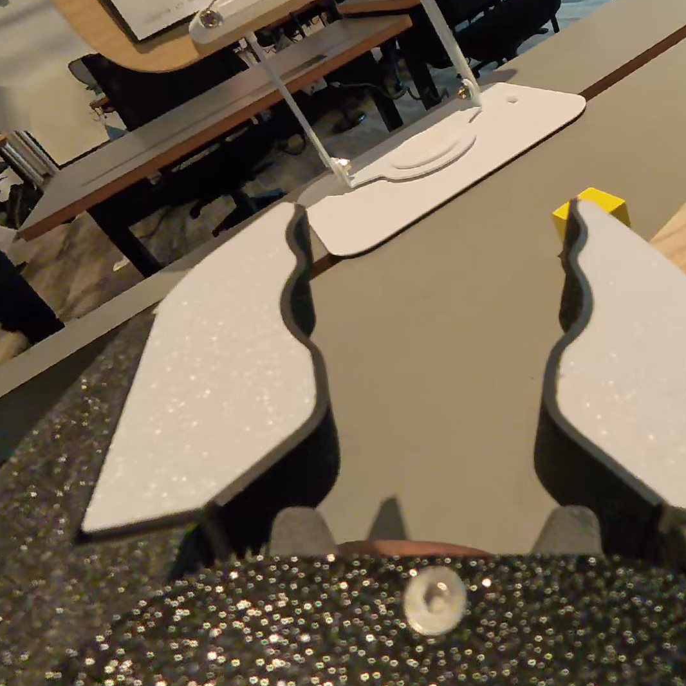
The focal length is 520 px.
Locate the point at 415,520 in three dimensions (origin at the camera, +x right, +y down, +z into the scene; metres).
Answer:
(0.029, 0.060, 0.197)

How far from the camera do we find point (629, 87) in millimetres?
327

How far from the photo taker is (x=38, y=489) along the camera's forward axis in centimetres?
7.5

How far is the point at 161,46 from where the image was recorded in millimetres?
360

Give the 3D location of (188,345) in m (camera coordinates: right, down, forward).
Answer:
(-0.023, -0.001, 0.091)

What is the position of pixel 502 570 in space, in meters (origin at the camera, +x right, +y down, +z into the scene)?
(0.017, 0.022, 0.055)

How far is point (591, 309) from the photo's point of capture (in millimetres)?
86

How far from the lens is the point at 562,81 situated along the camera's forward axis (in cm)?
39.2

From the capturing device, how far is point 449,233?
314 mm

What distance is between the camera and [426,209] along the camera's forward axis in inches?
13.44

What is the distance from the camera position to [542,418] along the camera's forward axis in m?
0.080

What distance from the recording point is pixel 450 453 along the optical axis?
0.677 ft
